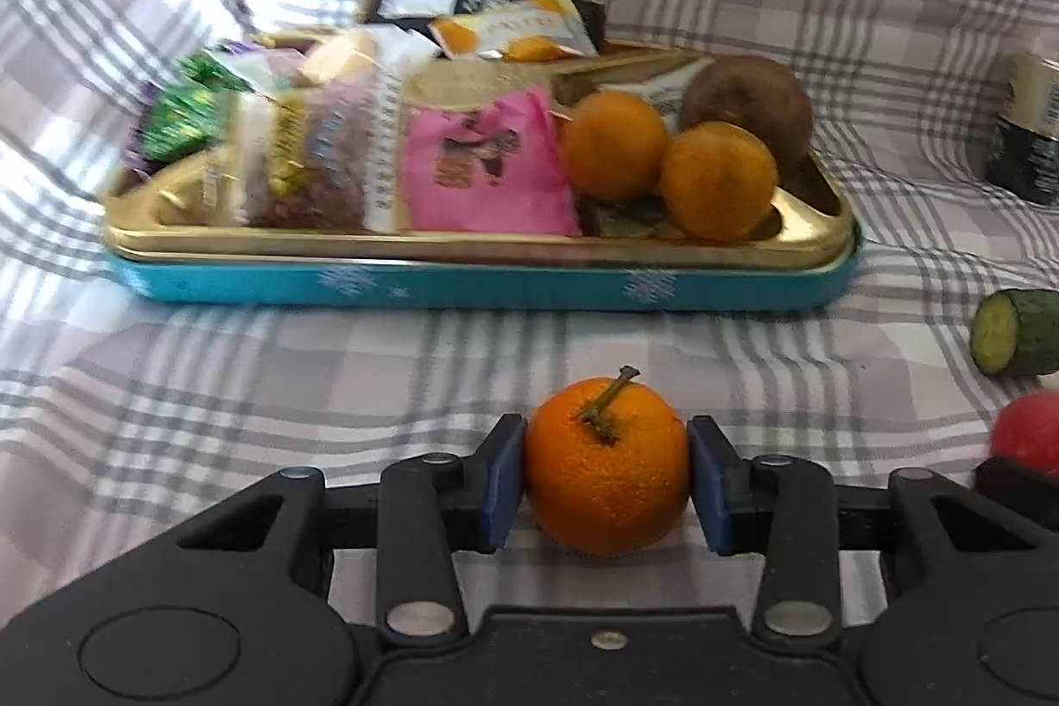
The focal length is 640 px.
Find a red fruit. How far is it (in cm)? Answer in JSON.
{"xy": [1046, 437], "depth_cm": 14.8}
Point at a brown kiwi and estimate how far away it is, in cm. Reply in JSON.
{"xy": [747, 99], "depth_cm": 24.4}
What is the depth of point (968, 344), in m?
0.236
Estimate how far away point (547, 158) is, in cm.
22.5
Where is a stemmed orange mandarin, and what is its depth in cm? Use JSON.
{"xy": [605, 463], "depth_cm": 12.7}
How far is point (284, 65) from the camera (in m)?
0.256
